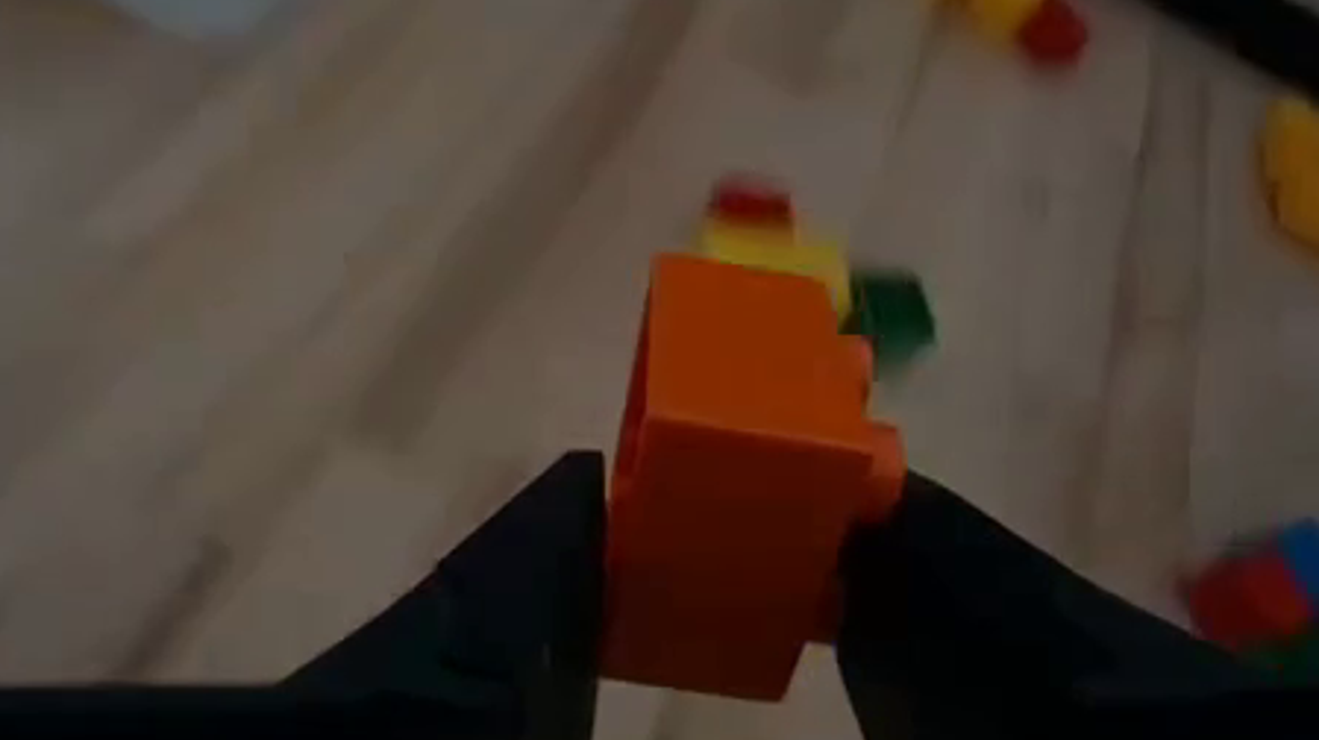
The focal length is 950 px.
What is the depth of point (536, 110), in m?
0.416
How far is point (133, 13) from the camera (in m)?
0.374
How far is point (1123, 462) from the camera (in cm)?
41.9
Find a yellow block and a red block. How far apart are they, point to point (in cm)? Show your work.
Yellow block: at (779, 248), depth ≈ 37.8 cm
Red block: at (1249, 603), depth ≈ 36.4 cm
Difference across the image ≈ 22.7 cm
Depth difference = 37.8 - 36.4 = 1.4 cm
Straight-line distance = sqrt(difference across the image^2 + depth difference^2) = sqrt(22.7^2 + 1.4^2) = 22.7 cm
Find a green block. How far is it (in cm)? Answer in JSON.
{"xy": [891, 318], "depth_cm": 38.6}
